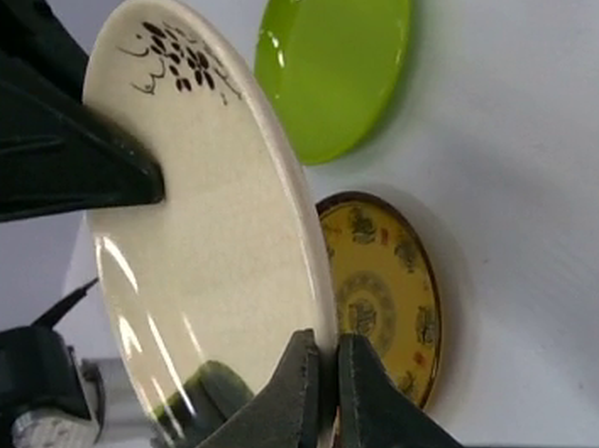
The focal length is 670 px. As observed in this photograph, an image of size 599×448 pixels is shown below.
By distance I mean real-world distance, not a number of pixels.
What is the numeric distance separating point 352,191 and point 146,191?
0.180 meters

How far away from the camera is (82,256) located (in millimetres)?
755

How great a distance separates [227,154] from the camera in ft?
0.611

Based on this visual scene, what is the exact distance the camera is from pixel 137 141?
0.723 feet

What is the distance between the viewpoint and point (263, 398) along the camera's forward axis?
0.338 ft

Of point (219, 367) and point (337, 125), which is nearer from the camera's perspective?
point (219, 367)

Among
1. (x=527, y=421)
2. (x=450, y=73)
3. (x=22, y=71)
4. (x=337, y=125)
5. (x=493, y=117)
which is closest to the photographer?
(x=22, y=71)

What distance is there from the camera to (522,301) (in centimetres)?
30.3

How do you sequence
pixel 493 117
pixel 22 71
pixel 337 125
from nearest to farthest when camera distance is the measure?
1. pixel 22 71
2. pixel 493 117
3. pixel 337 125

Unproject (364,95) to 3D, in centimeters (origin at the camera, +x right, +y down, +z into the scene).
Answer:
(3.8, -7.5, 39.1)

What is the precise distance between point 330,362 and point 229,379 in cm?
8.6

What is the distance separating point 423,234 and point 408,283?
1.09 inches

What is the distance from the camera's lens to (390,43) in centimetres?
37.7

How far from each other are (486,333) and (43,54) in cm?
22.6

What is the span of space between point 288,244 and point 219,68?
0.047 m

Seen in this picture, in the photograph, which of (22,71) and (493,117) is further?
(493,117)

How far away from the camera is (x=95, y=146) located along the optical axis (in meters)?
0.218

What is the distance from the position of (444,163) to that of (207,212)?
17.9 centimetres

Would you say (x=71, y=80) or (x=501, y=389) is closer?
(x=71, y=80)

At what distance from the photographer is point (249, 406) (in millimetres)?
99

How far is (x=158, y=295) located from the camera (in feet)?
0.769

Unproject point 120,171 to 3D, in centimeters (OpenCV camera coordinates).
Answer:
(-5.8, -1.7, 21.9)

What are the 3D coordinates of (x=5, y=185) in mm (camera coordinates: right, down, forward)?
(-101, -13, 235)
